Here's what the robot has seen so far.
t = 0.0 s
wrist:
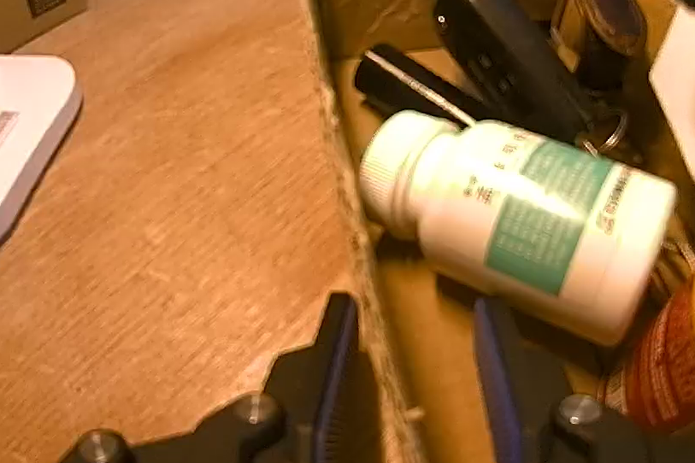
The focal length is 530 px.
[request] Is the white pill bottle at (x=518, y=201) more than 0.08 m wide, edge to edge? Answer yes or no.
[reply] no
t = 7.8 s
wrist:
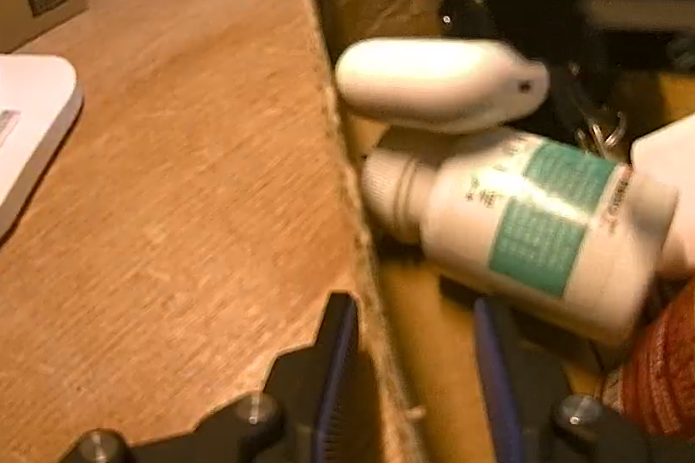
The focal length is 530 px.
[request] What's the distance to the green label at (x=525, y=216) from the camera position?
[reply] The depth is 0.114 m.
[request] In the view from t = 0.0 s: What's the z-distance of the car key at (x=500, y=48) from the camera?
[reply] The depth is 0.154 m.
